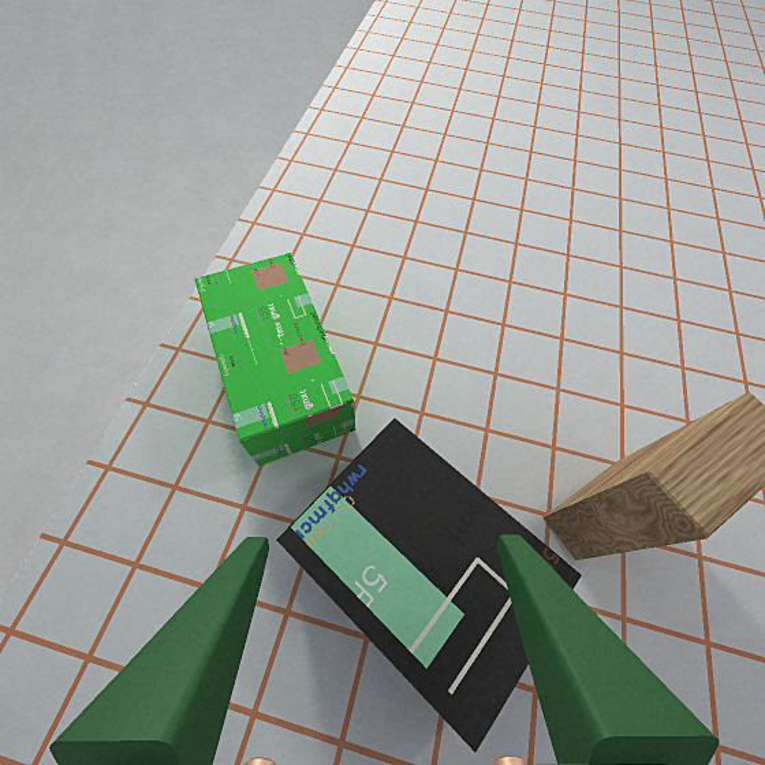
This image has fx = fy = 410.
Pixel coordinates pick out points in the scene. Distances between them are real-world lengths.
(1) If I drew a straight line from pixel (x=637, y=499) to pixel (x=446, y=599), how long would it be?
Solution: 7.4 cm
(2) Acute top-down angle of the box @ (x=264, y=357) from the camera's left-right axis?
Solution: 67 degrees
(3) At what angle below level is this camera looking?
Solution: 62 degrees
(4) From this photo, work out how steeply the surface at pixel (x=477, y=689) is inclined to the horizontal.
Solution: 0 degrees
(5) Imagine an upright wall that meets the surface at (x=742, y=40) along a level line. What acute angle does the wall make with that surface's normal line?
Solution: 0 degrees
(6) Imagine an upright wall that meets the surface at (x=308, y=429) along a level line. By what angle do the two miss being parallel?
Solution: 0 degrees
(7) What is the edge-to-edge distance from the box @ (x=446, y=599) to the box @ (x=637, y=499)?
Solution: 1.8 cm
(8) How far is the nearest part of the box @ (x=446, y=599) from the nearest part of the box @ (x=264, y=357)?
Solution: 1.9 cm
